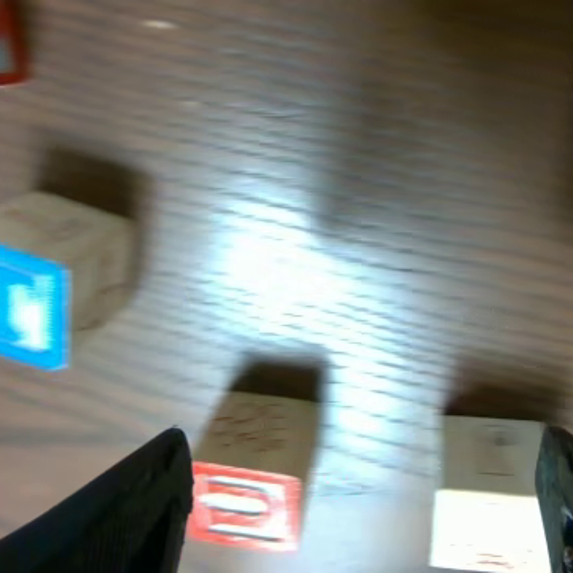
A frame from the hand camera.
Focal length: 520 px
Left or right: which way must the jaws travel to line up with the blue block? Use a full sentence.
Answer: To reach the blue block, the hand has to go left.
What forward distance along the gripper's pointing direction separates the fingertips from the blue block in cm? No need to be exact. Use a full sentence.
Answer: Moving straight along its axis, the tool tip reaches the level of the blue block after 3 centimetres.
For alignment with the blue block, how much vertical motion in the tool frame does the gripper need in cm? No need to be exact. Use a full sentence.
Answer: In end-effector coordinates, the vertical delta from the gripper's pointing axis to the blue block is 2 centimetres up.
